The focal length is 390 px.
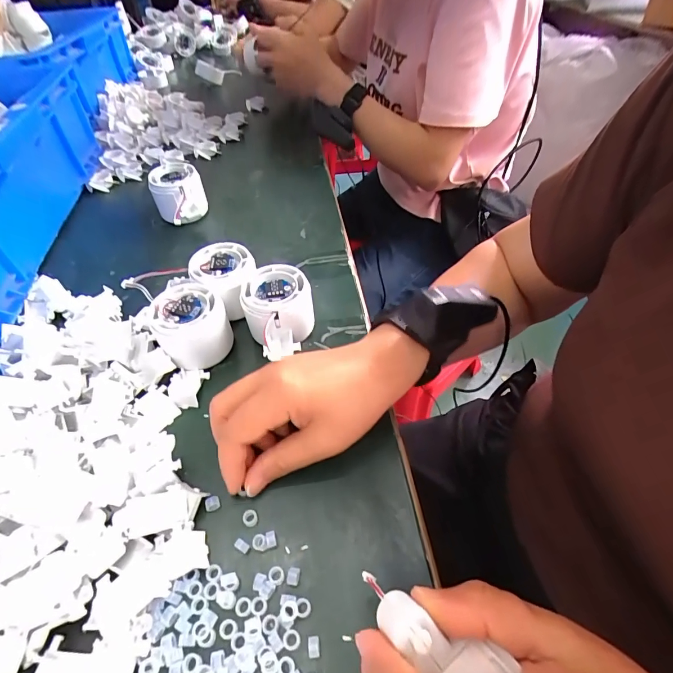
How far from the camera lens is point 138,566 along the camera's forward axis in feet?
0.73

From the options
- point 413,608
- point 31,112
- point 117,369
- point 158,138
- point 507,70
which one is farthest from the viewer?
point 158,138

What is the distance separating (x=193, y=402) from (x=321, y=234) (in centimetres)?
24.6

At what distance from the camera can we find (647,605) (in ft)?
0.72

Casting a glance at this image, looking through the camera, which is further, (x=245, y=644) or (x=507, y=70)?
(x=507, y=70)

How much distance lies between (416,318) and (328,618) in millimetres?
182

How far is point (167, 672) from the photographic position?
0.20m

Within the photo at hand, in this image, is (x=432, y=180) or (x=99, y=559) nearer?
(x=99, y=559)

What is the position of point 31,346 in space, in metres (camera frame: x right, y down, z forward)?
(-0.250, 0.008, 0.318)

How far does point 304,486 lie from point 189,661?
0.346 ft

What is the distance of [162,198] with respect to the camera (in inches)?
17.80

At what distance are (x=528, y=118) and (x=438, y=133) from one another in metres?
0.24

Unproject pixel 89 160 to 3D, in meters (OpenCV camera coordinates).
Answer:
(-0.348, -0.247, 0.546)

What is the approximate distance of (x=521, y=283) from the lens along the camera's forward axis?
35.3cm

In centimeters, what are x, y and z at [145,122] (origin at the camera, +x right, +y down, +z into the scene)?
(-31.7, -35.4, 64.4)

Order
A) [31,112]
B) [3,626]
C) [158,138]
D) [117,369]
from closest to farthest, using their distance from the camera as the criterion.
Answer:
1. [3,626]
2. [117,369]
3. [31,112]
4. [158,138]

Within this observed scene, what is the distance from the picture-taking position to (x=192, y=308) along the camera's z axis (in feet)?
1.02

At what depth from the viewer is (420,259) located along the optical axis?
0.74 metres

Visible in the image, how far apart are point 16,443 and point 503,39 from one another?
68.8 centimetres

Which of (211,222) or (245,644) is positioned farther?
(211,222)

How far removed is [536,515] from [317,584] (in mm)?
199

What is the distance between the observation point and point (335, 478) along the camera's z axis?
10.40 inches

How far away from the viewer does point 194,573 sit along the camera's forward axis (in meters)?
0.23
